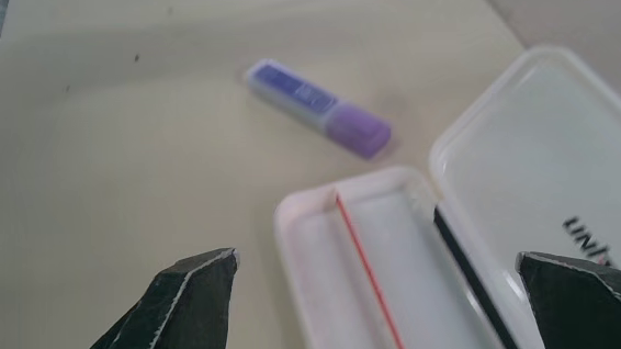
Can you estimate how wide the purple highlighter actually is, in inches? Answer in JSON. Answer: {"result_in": 1.0}
